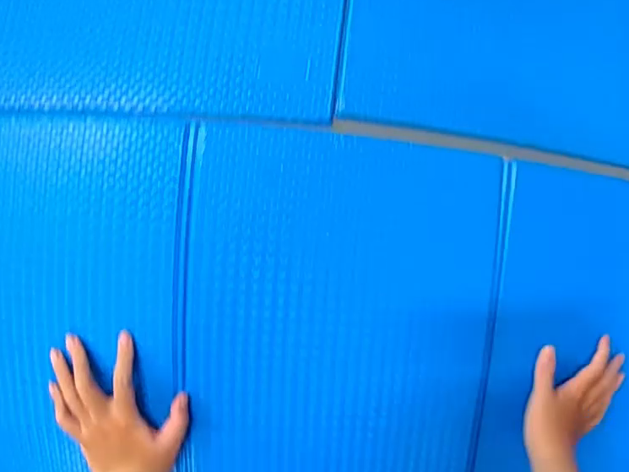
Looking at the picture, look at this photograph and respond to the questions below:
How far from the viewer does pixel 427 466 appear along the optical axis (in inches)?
21.95

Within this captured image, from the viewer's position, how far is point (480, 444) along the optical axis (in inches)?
22.00

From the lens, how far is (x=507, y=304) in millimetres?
554

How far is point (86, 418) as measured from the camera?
48.5 cm

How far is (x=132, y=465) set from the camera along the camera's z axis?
0.481m

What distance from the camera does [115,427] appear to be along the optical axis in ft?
1.579

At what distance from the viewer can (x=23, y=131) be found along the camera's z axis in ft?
3.487

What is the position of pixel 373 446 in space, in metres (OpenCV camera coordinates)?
(0.062, 0.237, 0.550)

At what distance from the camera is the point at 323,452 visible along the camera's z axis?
0.541 m

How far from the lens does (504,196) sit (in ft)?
1.807
